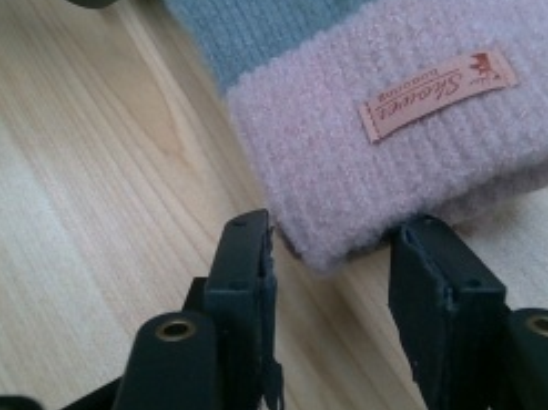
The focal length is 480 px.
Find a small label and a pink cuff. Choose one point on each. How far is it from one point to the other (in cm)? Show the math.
Small label: pixel (438, 91), depth: about 10.1 cm
Pink cuff: pixel (440, 125), depth: about 10.0 cm
Difference in the image plane: about 0.7 cm
Depth difference = 10.1 - 10.0 = 0.1 cm
Distance = sqrt(difference in the image plane^2 + depth difference^2) = sqrt(0.7^2 + 0.1^2) = 0.7 cm
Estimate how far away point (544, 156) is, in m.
0.097
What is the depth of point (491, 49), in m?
0.101
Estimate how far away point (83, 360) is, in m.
0.126
